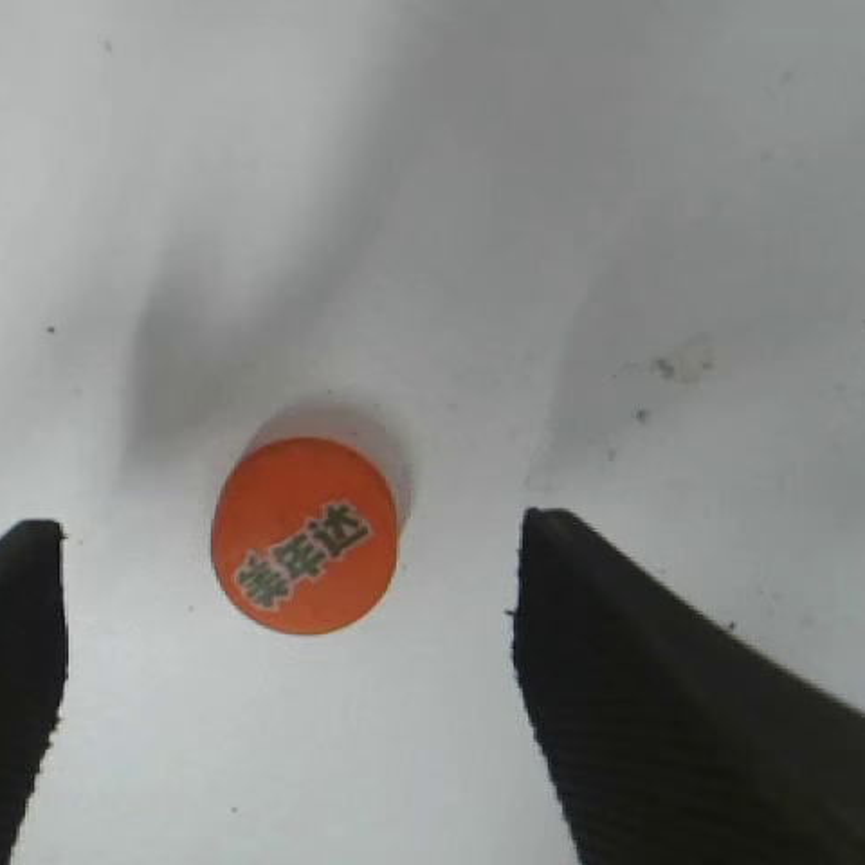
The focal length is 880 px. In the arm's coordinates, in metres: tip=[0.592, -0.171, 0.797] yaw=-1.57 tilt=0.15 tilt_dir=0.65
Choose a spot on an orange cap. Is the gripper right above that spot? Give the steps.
Orange cap: at (305, 532)
Where the gripper would land: (298, 562)
Gap right in the image ≈ 0.001 m
Gap up in the image ≈ 0.004 m
Image right, in the arm's axes = (cos(yaw), sin(yaw)) = (cos(-1.57), sin(-1.57)) = (0.001, -1.000)
Image up, in the arm's axes = (-sin(yaw), cos(yaw)) = (1.000, 0.001)
Move = gap right * image right + gap up * image up = 0.001 * (0.001, -1.000) + 0.004 * (1.000, 0.001) = (0.004, -0.001) m
Target = tip + move = (0.592, -0.171) + (0.004, -0.001) = (0.596, -0.172) m
Length of the move = sqrt(0.004^2 + (-0.001)^2) = 0.004 m
Lined up (within 0.02 m)? 0.004 < 0.02, so yes
